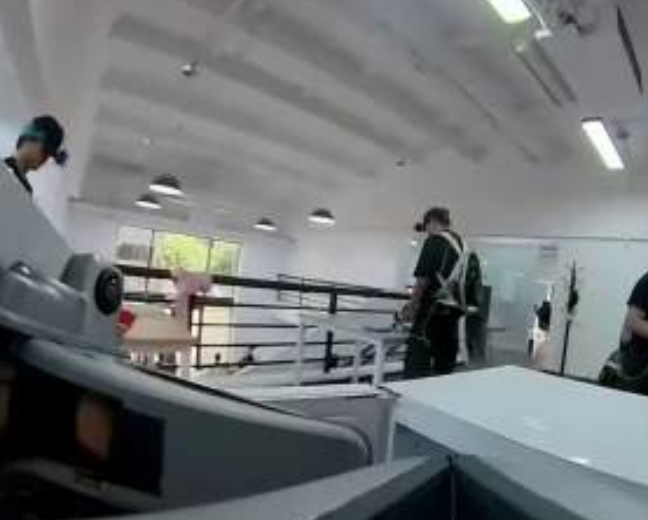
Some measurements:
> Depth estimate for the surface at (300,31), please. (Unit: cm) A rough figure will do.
I'd estimate 344 centimeters.
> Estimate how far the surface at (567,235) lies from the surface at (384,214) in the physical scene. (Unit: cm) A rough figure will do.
Around 279 centimeters.
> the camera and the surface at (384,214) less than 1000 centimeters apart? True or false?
True.
